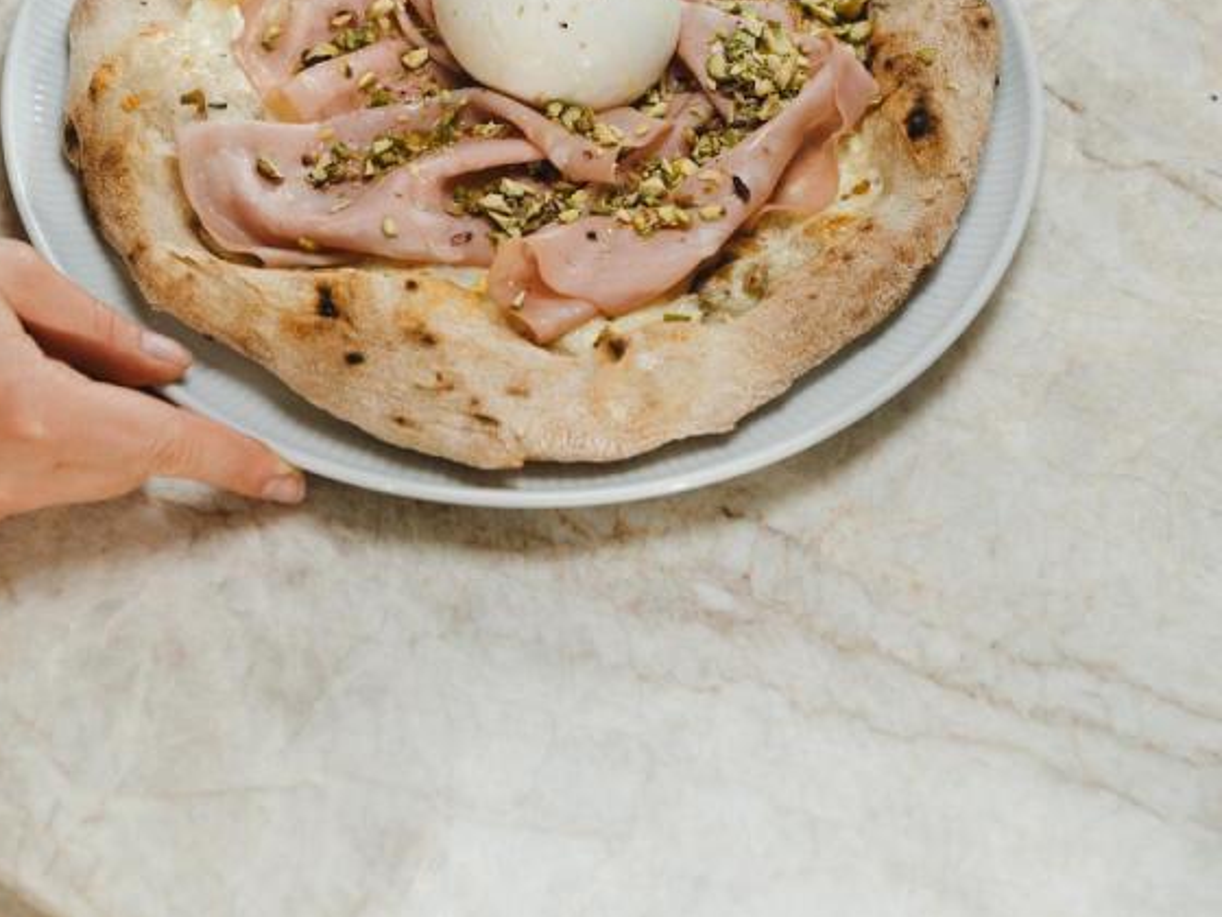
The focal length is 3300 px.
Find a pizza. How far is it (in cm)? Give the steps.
Position in the image: (531, 103)
Endpoints: (73, 103), (989, 103)
Apparent span = 989 - 73 = 916 px
Real span ~ 27.5 cm
Distance = focal length * real span / apparent span = 3300 * 27.5 / 916 = 99.1 cm
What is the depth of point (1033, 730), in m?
0.898
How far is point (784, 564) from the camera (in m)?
0.933
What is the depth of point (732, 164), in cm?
97.1
